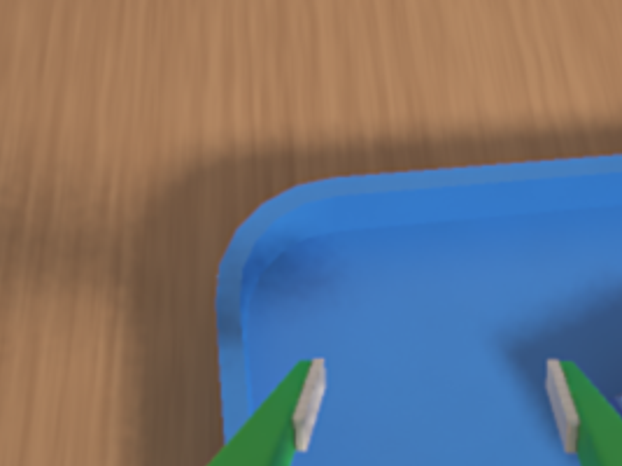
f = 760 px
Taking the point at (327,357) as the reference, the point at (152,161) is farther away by 2.8 cm.
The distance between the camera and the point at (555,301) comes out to 16.4 cm.
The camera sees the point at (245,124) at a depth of 19.1 cm.
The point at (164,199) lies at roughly 18.1 cm from the camera.
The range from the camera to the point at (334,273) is 16.8 cm.
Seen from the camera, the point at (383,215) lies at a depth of 16.9 cm.
